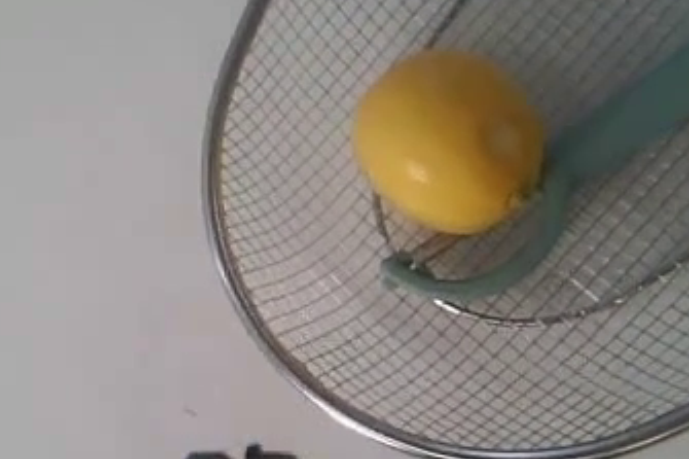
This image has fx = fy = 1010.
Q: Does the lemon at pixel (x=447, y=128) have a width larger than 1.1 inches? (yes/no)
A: Yes.
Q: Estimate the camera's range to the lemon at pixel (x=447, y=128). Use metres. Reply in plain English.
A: The z-distance from the camera to the lemon at pixel (x=447, y=128) is 0.317 metres.
